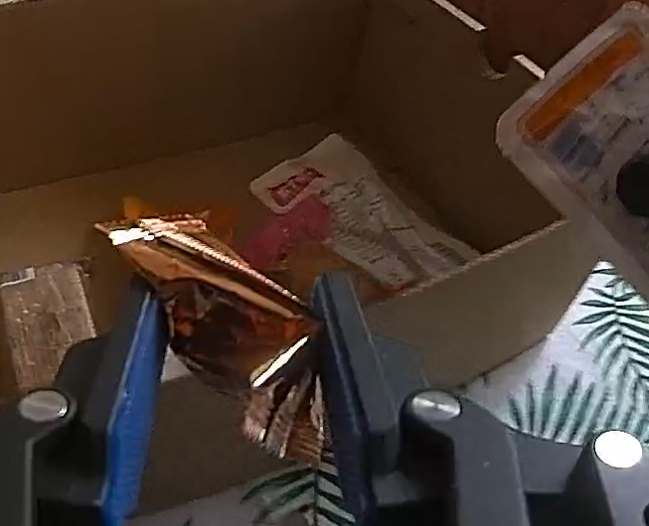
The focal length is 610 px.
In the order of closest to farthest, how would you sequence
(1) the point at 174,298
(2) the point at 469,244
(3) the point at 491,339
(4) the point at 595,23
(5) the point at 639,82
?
1. (1) the point at 174,298
2. (5) the point at 639,82
3. (3) the point at 491,339
4. (2) the point at 469,244
5. (4) the point at 595,23

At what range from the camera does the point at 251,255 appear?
0.32 metres

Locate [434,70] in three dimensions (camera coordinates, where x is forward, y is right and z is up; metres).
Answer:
(0.351, 0.068, 0.113)

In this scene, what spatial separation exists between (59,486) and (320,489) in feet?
0.68

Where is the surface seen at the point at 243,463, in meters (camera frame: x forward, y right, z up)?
(0.234, -0.030, -0.081)

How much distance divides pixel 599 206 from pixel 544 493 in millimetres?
117

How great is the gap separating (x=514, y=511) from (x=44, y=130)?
0.34 metres

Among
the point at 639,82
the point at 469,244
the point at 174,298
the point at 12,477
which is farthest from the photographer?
the point at 469,244

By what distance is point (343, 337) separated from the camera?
0.10m

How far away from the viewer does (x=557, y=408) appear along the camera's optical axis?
304 mm

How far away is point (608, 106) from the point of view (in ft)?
0.56

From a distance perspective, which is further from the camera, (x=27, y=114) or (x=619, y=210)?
(x=27, y=114)

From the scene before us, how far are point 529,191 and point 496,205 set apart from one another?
0.03 m

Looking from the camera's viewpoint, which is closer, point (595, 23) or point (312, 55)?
point (312, 55)

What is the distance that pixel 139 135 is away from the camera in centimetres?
37.0

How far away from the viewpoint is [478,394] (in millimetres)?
306

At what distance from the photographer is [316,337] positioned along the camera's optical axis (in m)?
0.11

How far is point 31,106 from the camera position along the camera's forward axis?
1.044 ft

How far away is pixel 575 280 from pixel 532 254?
79mm

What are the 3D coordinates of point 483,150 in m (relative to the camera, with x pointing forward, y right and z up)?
(0.337, 0.092, 0.061)

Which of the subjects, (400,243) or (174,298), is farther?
(400,243)

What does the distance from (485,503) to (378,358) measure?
0.115 ft

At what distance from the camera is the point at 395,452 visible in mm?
81
